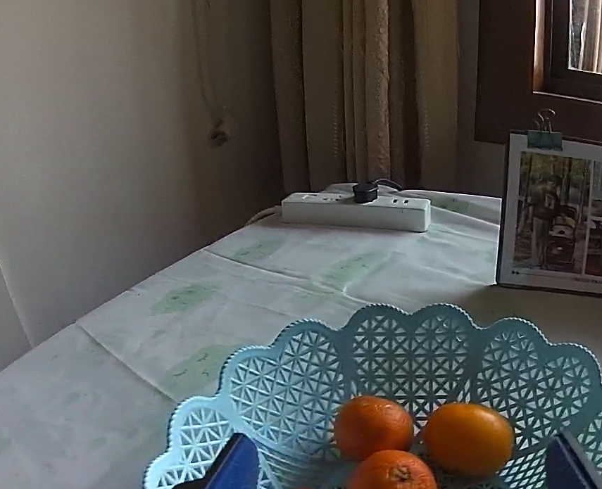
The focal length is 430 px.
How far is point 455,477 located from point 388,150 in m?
0.683

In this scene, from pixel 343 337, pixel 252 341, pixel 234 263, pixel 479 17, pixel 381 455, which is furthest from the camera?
pixel 479 17

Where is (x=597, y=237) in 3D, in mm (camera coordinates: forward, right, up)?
(325, 262, 17)

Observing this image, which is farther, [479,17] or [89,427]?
[479,17]

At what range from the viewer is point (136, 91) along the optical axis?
69.3 cm

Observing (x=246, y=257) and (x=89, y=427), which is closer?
(x=89, y=427)

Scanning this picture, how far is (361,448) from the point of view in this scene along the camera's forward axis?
18.1 centimetres

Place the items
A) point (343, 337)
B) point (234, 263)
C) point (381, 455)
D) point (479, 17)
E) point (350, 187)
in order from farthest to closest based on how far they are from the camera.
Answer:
point (479, 17) → point (350, 187) → point (234, 263) → point (343, 337) → point (381, 455)

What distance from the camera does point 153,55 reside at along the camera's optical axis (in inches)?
27.47

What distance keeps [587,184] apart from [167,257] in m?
0.699

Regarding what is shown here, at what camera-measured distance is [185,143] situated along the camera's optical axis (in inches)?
31.20

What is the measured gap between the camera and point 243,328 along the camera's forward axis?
0.342m

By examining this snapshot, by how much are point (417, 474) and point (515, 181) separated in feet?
0.945

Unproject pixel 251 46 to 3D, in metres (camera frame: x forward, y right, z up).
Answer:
(0.833, -0.120, 0.410)

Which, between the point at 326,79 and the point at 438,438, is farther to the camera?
the point at 326,79

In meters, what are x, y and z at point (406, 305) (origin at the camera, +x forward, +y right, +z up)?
(0.346, 0.087, -0.050)

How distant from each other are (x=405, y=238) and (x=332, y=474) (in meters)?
0.327

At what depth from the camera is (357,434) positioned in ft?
0.601

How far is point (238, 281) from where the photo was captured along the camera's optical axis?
420mm

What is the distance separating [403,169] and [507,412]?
0.672m

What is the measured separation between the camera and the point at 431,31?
70.0 centimetres

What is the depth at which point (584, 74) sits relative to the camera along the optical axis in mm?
719

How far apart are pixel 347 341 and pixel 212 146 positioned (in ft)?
2.231
